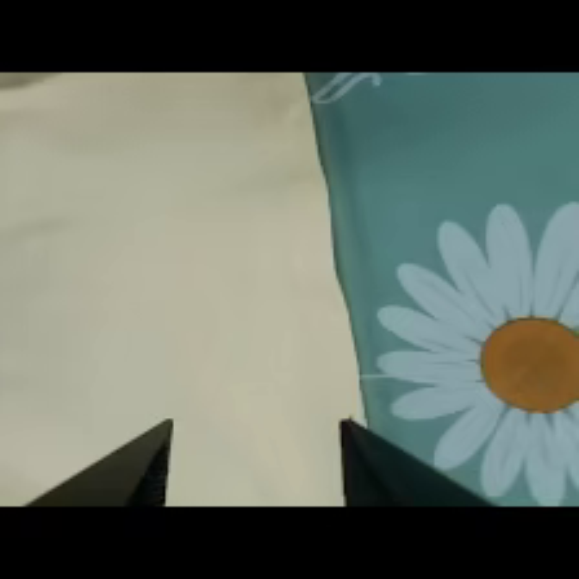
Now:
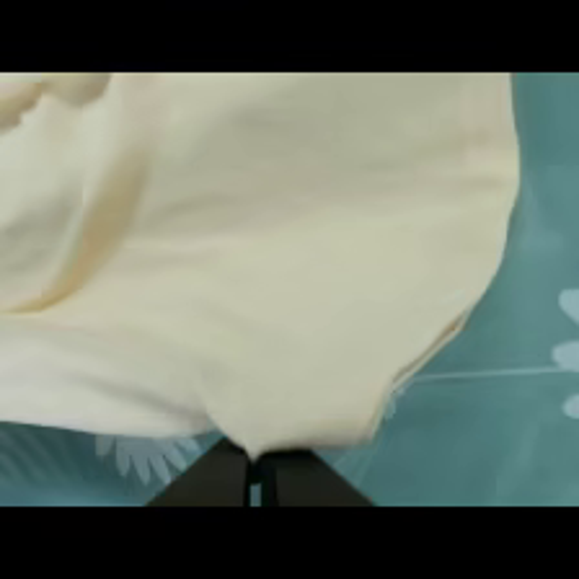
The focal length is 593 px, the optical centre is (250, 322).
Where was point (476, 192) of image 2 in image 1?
[303, 224]
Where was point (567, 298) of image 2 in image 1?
[389, 318]
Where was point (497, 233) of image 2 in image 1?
[324, 262]
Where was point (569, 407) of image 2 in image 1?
[401, 413]
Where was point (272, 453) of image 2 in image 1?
on the gripper
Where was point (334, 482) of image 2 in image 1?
on the gripper
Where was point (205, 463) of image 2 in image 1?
on the gripper
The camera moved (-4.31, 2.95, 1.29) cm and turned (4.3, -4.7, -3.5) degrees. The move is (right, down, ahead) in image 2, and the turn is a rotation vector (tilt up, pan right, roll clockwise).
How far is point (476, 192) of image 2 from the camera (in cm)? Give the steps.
Same point in image 1: (303, 224)
Lens distortion: small
Corrected for the turn = (303, 224) rotated by (-4.3, 4.7, 3.5) degrees = (356, 273)
Disparity in x = 356 - 476 = -120 px
Pixels from centre = 356 - 250 = 106 px
Depth = (focal length * move right - pixels from centre * move ahead) / disparity = (593 * (-4.31) - 106 * 1.29) / (-120) = (-2555.83 - 136.74) / (-120) = -2692.57 / (-120) = 22.4 cm
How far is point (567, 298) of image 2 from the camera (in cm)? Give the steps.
Same point in image 1: (389, 318)
Lens distortion: small
Corrected for the turn = (389, 318) rotated by (-4.3, 4.7, 3.5) degrees = (441, 373)
Disparity in x = 441 - 567 = -126 px
Pixels from centre = 441 - 250 = 191 px
Depth = (focal length * move right - pixels from centre * move ahead) / disparity = (593 * (-4.31) - 191 * 1.29) / (-126) = (-2555.83 - 246.39) / (-126) = -2802.22 / (-126) = 22.2 cm
